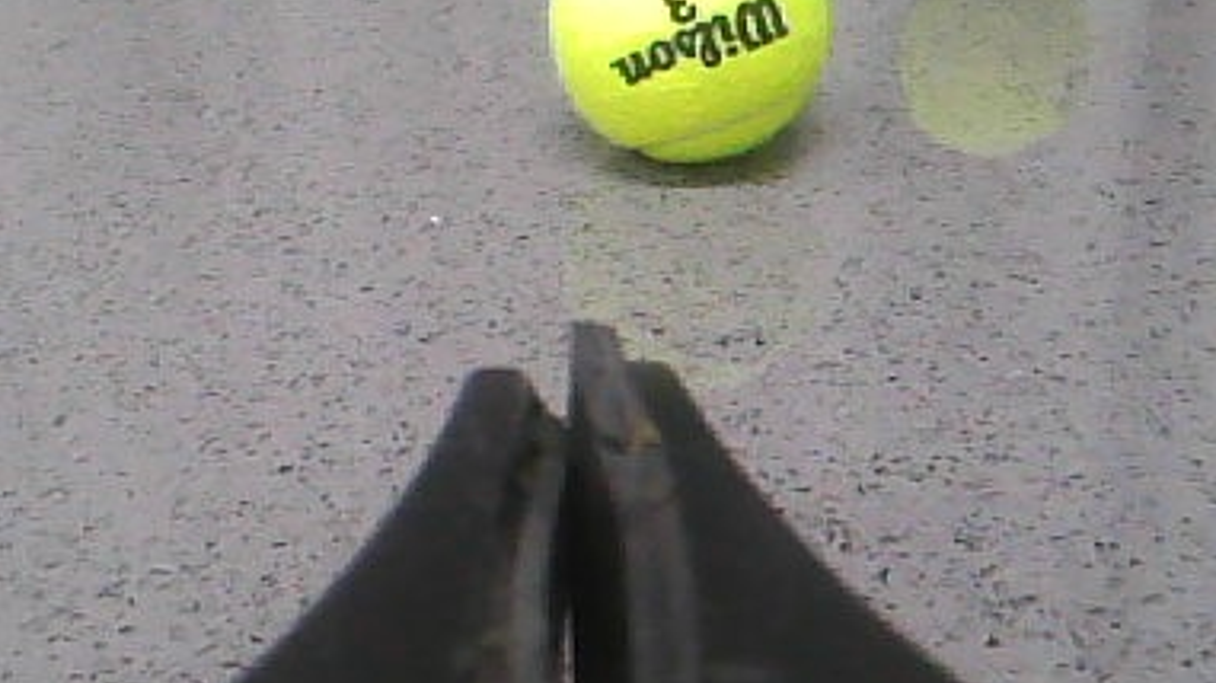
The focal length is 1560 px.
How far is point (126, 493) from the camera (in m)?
0.285
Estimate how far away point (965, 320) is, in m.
0.325
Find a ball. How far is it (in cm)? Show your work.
Location: (694, 20)
Opposite edges: (550, 23), (831, 23)
Span in the image = 831 - 550 = 281 px
Physical span ≈ 7.0 cm
Distance from the camera = focal length · physical span / span in the image = 1560 · 7.0 / 281 = 38.9 cm
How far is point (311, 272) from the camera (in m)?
0.363
